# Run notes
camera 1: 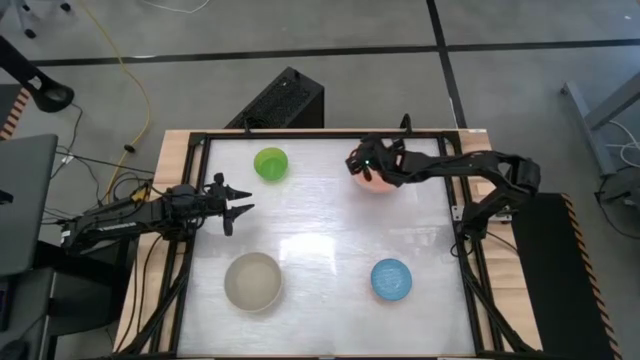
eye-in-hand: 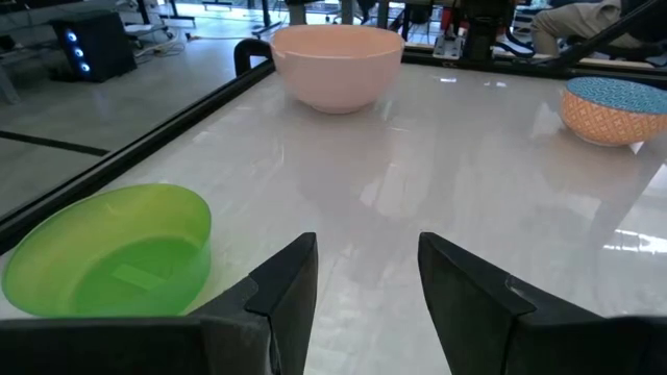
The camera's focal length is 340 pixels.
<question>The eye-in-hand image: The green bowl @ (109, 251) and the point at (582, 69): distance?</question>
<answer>roughly 79.2 cm</answer>
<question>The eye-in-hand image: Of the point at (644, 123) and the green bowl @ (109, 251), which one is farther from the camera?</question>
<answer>I'd go with the point at (644, 123).</answer>
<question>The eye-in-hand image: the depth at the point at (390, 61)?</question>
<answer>44.2 cm.</answer>
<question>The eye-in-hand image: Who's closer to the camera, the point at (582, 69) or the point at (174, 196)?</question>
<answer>The point at (174, 196) is nearer.</answer>
